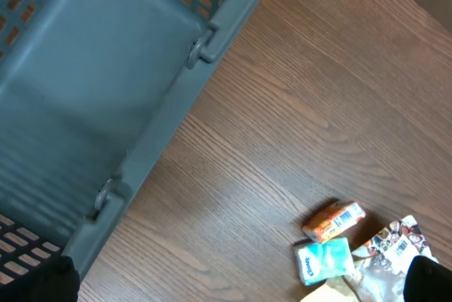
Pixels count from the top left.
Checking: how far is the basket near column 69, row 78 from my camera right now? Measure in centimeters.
40.8 centimeters
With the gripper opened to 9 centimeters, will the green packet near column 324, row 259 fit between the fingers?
Yes
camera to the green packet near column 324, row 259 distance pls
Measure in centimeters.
42.5 centimeters
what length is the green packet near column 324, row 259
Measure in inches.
3.1 inches
